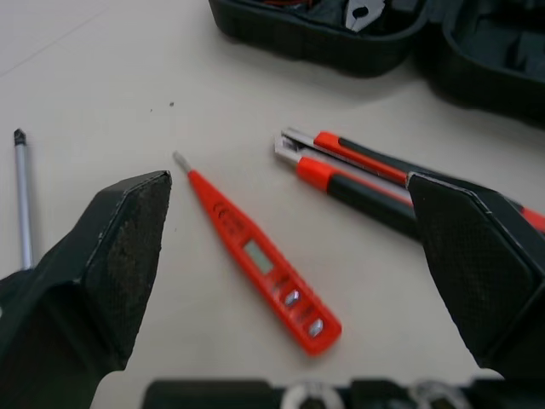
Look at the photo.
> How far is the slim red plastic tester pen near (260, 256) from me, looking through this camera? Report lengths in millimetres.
164
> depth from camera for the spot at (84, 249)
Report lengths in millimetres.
57
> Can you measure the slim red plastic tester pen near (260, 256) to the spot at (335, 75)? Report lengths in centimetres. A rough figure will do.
14
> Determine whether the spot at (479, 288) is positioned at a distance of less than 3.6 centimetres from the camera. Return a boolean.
false
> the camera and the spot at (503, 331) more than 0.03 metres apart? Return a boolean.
true
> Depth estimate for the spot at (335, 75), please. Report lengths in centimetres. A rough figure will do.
22
